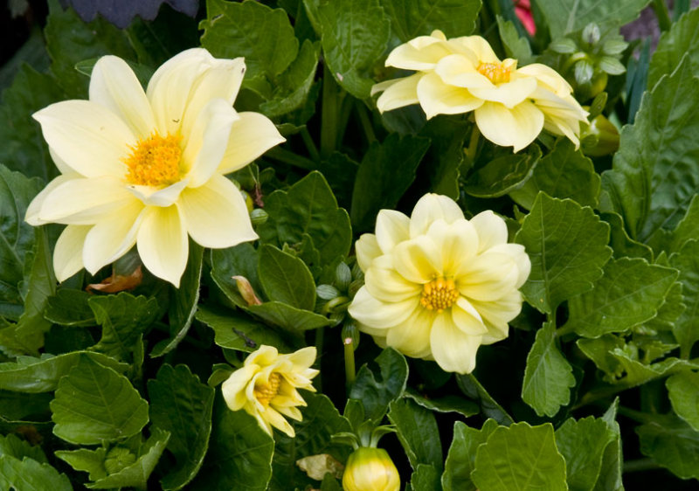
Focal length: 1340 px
Estimate the flower center disc at 155,161's real width, not how big it looks in the image. [centimeters] Use a full sentence.
=> Measured across, the flower center disc at 155,161 comes to 2.2 cm.
Let me know whether the large yellow dahlia bloom at 150,165 exceeds 20 cm in width.
=> No
What's the camera's distance to the white-edged petal at 86,137? [centimeters] Use a full sentence.
=> The white-edged petal at 86,137 is at a depth of 43.3 cm.
Estimate, in the real 3D scene, the distance from the green leaf at 182,419 to the large yellow dahlia bloom at 150,165. [centimeters] Use a full sentence.
=> As the crow flies, the green leaf at 182,419 to the large yellow dahlia bloom at 150,165 is 8.6 cm.
How wide do my fingers need to spread to hold the white-edged petal at 86,137? [centimeters] Use a full sentence.
=> The real width of the white-edged petal at 86,137 is roughly 2.2 cm.
